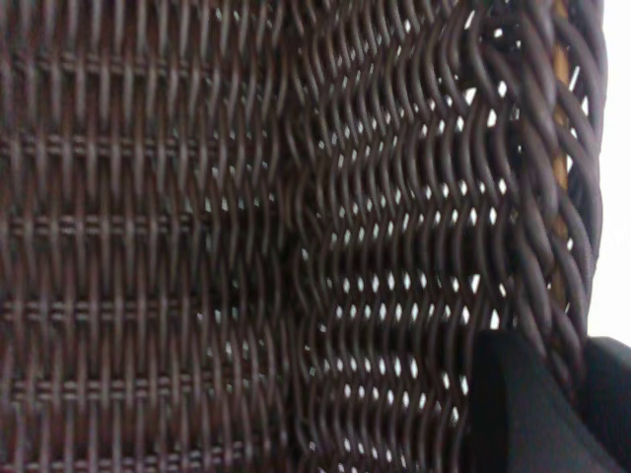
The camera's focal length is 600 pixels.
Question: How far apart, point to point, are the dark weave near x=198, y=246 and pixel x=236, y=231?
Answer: 16mm

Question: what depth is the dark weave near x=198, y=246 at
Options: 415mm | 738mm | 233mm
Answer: 233mm

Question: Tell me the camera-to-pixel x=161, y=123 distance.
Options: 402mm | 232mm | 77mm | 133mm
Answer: 232mm

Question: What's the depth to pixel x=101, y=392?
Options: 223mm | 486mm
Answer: 223mm

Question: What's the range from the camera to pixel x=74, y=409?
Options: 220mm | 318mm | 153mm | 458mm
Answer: 220mm

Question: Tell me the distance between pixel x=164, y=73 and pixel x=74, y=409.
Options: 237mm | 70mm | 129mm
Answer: 129mm

